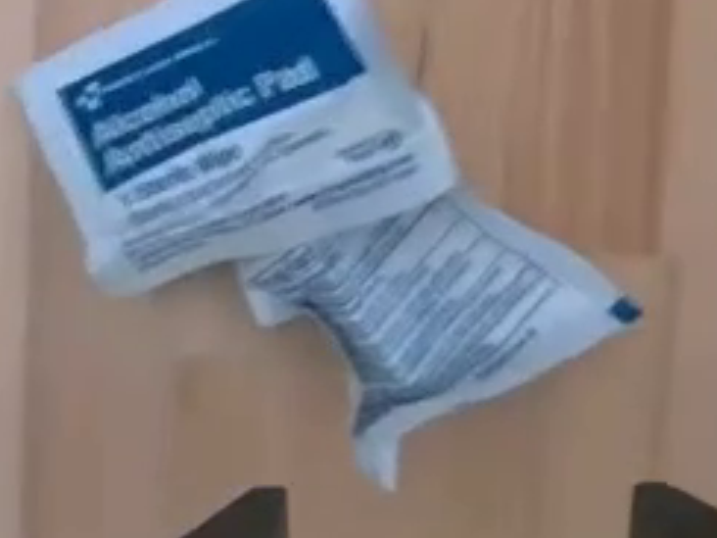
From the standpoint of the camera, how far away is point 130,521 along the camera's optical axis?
13.8 cm

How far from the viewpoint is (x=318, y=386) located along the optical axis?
5.55 inches

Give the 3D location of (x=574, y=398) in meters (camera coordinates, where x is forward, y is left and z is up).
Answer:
(0.143, -0.033, -0.020)

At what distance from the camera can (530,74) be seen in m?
0.141

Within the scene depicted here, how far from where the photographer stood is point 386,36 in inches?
5.54

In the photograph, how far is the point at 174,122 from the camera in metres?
0.133

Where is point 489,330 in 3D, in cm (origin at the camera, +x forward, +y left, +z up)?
(14.0, -1.9, -0.9)

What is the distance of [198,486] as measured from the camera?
5.47 inches

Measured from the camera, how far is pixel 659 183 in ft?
0.468

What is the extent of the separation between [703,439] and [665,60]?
57 mm

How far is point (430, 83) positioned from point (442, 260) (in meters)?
0.026

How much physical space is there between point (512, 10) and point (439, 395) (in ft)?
0.186

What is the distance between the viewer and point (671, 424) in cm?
14.4

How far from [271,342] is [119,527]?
0.035 metres

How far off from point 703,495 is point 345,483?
5.6 centimetres

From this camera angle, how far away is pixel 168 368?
0.139m

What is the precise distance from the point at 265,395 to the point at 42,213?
4.1cm

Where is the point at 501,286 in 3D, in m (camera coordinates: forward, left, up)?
(0.141, -0.021, -0.003)
